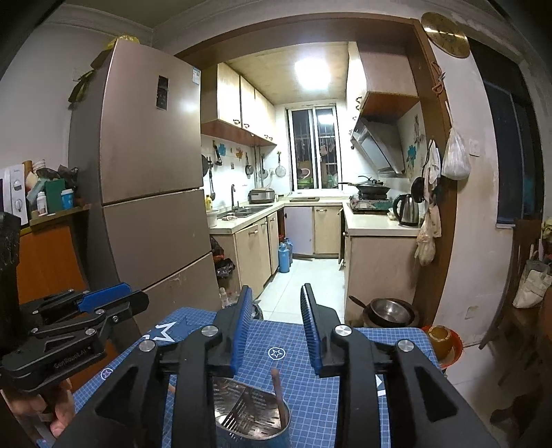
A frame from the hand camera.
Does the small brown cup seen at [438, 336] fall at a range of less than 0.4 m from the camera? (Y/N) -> N
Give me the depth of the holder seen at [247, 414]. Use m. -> ~0.245 m
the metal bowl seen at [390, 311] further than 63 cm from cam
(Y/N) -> Y
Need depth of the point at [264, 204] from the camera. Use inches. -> ~111.0 in
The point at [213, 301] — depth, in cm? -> ~112.7 cm
